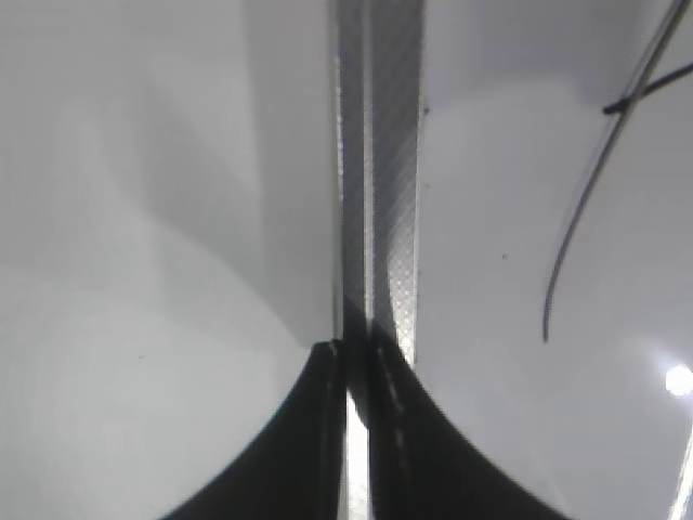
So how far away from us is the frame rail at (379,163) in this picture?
4.1 inches
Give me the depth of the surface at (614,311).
5.0 inches
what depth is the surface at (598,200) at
4.6 inches
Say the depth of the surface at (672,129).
4.4 inches
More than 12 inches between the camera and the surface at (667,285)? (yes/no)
no
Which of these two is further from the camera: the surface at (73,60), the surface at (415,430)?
the surface at (73,60)
